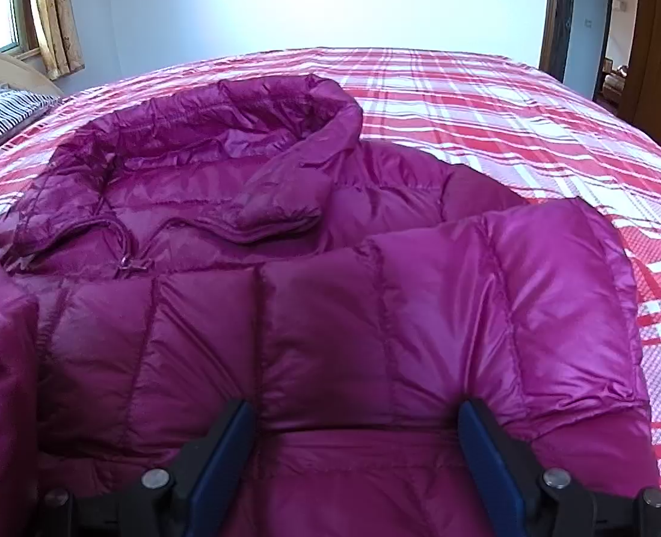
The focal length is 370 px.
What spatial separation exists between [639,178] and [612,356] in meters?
0.295

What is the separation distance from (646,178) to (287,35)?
1809 millimetres

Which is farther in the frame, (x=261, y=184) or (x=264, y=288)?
(x=261, y=184)

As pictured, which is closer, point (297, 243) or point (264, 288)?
point (264, 288)

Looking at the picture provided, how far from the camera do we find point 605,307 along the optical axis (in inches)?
3.63

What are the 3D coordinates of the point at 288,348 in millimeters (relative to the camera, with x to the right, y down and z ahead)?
(-13, 24, 111)

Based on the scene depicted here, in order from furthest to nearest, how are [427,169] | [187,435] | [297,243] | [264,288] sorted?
[427,169]
[297,243]
[264,288]
[187,435]

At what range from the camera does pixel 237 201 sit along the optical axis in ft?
0.556

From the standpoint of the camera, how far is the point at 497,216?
129mm

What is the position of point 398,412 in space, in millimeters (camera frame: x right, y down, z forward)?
(19, 41, 97)

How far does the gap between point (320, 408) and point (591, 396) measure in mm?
81

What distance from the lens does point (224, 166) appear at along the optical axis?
0.227m

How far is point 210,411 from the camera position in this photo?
10.0cm

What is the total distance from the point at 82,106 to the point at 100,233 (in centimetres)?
85.9

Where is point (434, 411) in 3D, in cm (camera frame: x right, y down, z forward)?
(3.0, 4.1, 9.7)

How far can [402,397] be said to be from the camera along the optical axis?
0.327 ft

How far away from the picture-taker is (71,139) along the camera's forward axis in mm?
218

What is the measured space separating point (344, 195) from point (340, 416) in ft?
0.357

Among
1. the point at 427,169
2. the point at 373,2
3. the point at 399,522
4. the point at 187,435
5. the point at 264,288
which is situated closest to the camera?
the point at 399,522

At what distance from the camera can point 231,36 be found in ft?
5.230

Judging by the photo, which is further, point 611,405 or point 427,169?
point 427,169

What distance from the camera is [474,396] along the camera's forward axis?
9.7 centimetres

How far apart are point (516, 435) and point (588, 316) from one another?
4.3 centimetres
